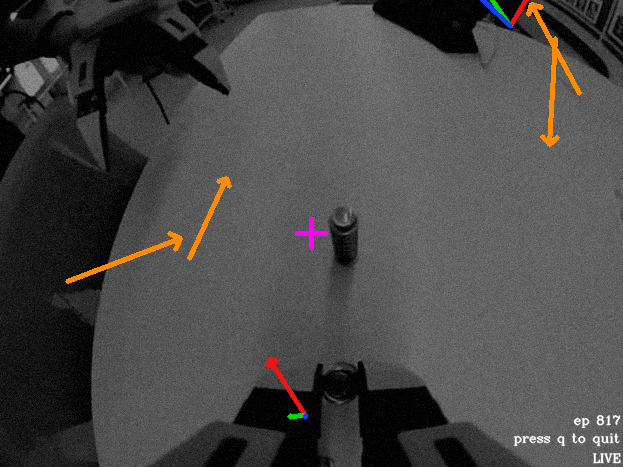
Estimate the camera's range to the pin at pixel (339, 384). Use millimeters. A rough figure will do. 100 millimeters or so.
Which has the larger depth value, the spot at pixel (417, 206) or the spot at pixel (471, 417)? The spot at pixel (417, 206), by depth.
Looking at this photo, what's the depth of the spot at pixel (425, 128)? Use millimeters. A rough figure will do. Roughly 223 millimeters.
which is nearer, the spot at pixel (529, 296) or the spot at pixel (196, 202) Pretty sure it's the spot at pixel (529, 296).
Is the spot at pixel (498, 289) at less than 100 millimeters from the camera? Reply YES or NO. NO
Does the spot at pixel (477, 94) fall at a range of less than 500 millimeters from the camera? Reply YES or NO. YES
